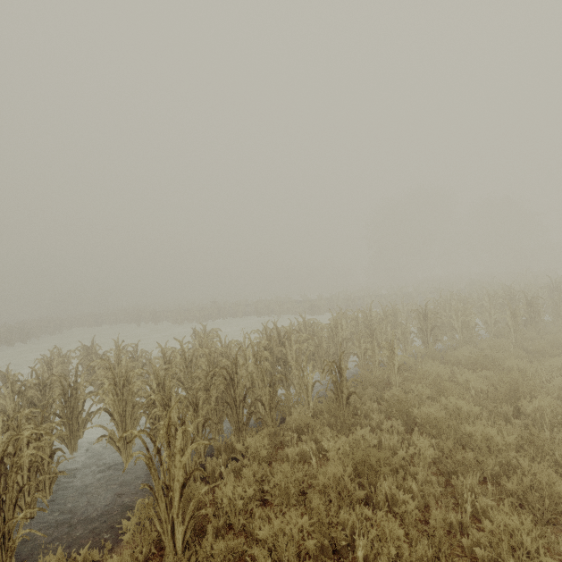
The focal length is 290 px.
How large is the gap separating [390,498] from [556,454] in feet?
8.12

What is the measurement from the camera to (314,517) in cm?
336

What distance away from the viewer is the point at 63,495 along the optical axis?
16.1ft

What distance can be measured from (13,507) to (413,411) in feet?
19.9

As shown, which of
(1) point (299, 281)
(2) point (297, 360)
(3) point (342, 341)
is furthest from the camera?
(1) point (299, 281)

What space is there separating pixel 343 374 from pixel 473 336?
7.39 m

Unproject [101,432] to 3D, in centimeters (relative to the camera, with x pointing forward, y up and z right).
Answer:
(719, -382, -450)

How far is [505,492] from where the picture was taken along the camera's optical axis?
3.66 meters

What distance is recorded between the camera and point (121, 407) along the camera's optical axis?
5672 millimetres

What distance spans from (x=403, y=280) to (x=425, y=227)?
12.2m

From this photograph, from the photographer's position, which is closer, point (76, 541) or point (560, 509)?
point (560, 509)

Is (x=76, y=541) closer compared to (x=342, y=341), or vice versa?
(x=76, y=541)

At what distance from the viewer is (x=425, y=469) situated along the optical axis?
4200 millimetres

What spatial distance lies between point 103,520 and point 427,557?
4.37 meters

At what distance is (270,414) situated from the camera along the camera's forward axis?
5.84 meters

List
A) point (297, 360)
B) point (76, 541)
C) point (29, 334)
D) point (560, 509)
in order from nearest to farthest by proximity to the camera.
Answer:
1. point (560, 509)
2. point (76, 541)
3. point (297, 360)
4. point (29, 334)

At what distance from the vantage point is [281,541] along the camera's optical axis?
3.10 metres

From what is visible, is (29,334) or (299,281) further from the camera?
(299,281)

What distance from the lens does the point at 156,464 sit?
550cm

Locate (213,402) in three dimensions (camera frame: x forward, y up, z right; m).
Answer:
(5.99, -2.55, -1.40)
